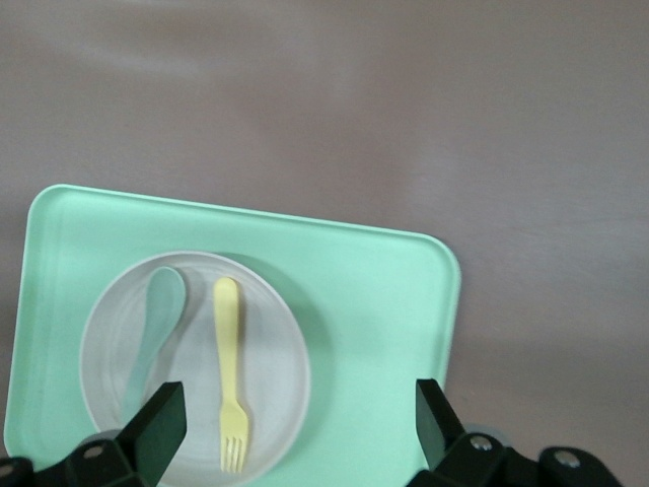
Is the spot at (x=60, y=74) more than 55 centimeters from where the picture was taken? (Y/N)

N.

